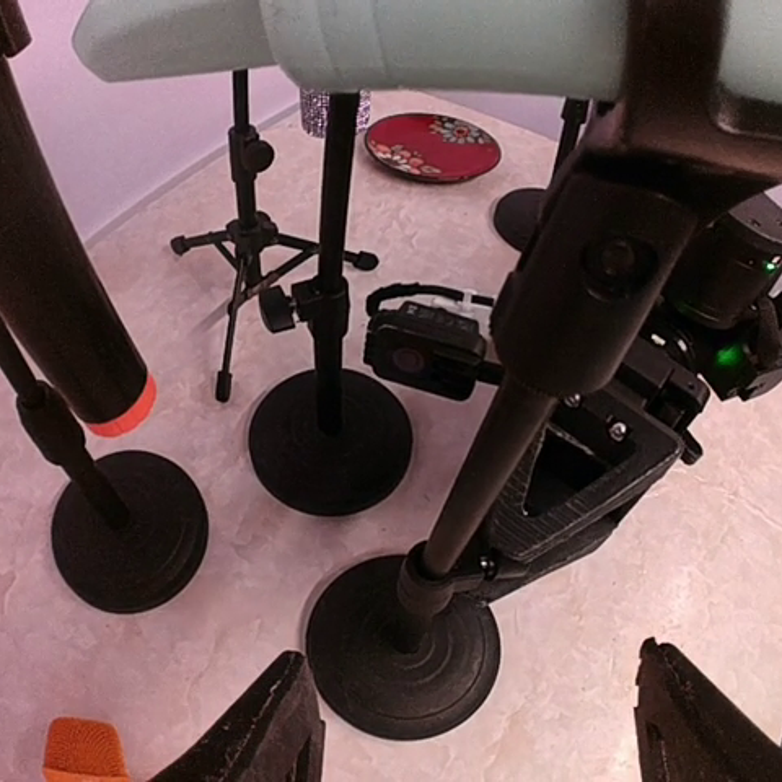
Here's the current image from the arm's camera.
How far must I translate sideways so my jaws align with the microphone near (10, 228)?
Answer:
It's 12.2 cm left.
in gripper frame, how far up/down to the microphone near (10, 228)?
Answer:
Go 7.6 cm up.
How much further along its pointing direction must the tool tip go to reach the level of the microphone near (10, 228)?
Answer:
5.9 cm forward.
